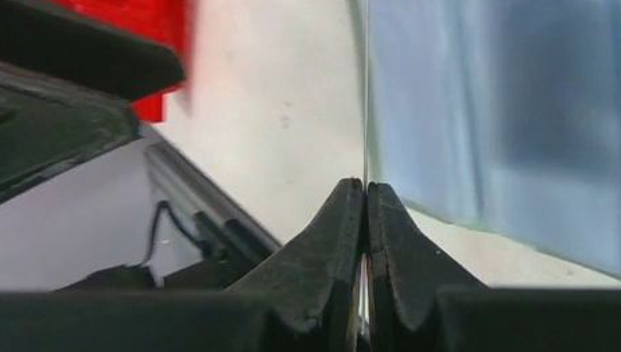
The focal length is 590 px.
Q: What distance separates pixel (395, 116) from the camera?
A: 268 millimetres
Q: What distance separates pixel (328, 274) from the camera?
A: 86 millimetres
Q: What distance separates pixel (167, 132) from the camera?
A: 663 millimetres
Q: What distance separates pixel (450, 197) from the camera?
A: 248 millimetres
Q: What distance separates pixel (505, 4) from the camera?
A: 189 millimetres
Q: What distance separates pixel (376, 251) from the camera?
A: 96 millimetres
